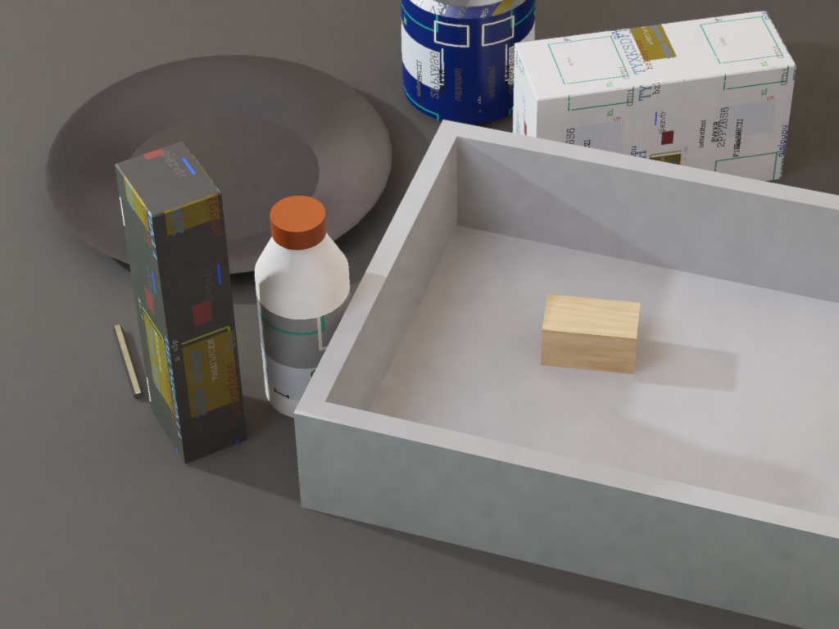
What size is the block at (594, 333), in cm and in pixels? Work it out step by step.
True size ≈ 5.4 cm
Endpoints: (543, 329), (636, 338)
Size in the image = √((636 - 543)² + (338 - 329)²) = 93 px
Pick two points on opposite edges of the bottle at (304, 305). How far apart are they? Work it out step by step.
True size ≈ 5.1 cm
Endpoints: (258, 309), (350, 302)
Size in the image = √((350 - 258)² + (309 - 302)²) = 92 px
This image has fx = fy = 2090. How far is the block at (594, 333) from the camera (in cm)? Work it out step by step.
Distance from the camera = focal length × true size / size in the image = 2090 × 5.4 / 93 = 121.4 cm
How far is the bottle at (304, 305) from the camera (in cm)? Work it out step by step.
Distance from the camera = focal length × true size / size in the image = 2090 × 5.1 / 92 = 115.9 cm
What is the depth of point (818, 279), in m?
1.253
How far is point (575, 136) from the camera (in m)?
1.291
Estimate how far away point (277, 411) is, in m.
1.206
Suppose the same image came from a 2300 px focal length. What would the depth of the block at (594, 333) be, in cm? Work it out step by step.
Distance from the camera = focal length × true size / size in the image = 2300 × 5.4 / 93 = 133.5 cm
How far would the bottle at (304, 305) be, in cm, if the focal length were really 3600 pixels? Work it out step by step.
Distance from the camera = focal length × true size / size in the image = 3600 × 5.1 / 92 = 199.6 cm
